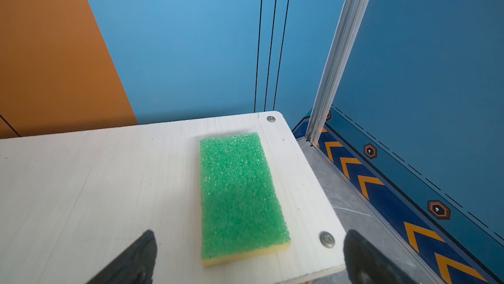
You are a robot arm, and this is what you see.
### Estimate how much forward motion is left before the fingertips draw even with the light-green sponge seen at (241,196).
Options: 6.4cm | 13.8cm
6.4cm

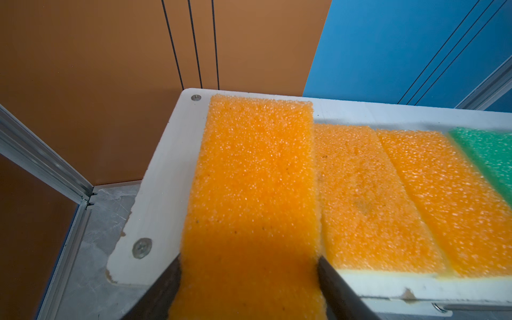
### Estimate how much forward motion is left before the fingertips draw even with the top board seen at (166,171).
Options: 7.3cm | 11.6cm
7.3cm

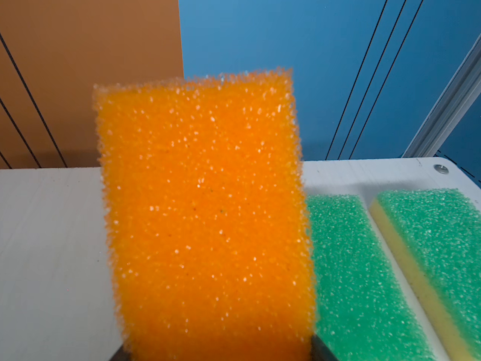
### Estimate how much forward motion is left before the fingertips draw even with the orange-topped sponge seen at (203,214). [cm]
1.1cm.

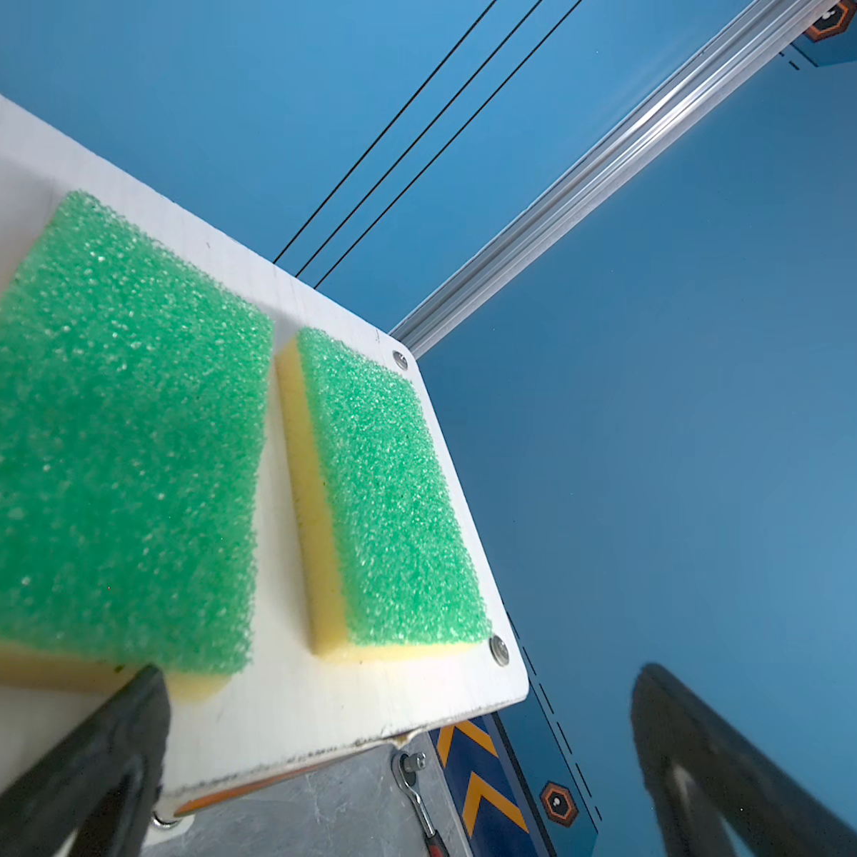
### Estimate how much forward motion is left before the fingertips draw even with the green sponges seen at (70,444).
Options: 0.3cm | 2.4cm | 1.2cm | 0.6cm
2.4cm

